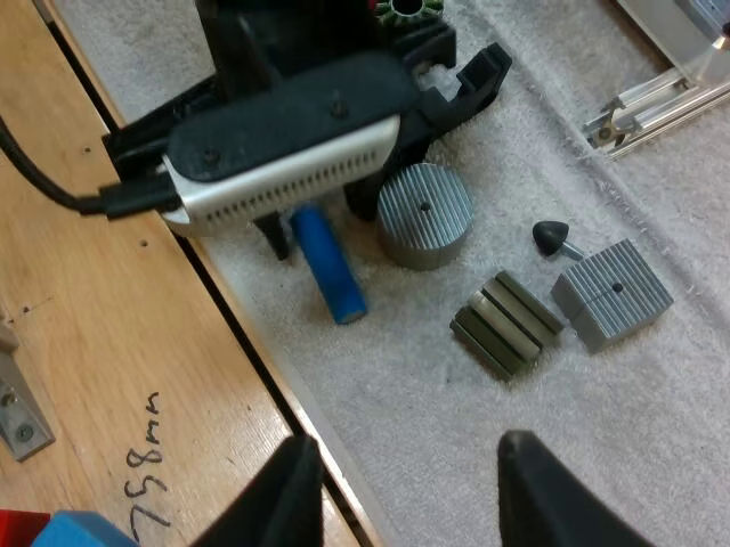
The camera sees the surface at (683, 324) at a depth of 36.2 centimetres.
The surface at (337, 146) lies at roughly 22.3 centimetres from the camera.
Between the surface at (592, 406) and the surface at (15, 90), the one that comes first in depth is the surface at (592, 406).
Relative to the camera, the surface at (67, 423) sits at a depth of 34.6 centimetres.
The surface at (370, 513) appears at a camera distance of 32.9 centimetres.
The range from the camera to the surface at (363, 512) is 32.9 centimetres.
